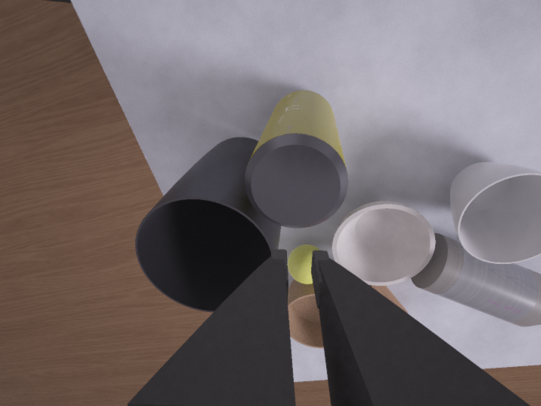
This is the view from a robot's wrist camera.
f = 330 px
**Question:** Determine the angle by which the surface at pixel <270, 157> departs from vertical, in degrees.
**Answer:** 89

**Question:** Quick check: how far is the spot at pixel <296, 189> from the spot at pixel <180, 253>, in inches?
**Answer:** 5

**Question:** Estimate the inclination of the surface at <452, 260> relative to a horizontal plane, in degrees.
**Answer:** 44

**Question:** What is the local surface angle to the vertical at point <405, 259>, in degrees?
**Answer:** 30

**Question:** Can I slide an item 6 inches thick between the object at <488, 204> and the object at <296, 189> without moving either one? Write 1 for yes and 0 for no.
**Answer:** 0

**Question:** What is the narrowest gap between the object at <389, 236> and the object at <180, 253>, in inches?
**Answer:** 2

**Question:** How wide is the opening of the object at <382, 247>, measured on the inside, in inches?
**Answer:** 3

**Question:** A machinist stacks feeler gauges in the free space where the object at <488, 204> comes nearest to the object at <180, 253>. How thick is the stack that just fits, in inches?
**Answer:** 5

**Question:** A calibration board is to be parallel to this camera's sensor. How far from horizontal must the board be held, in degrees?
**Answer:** 29

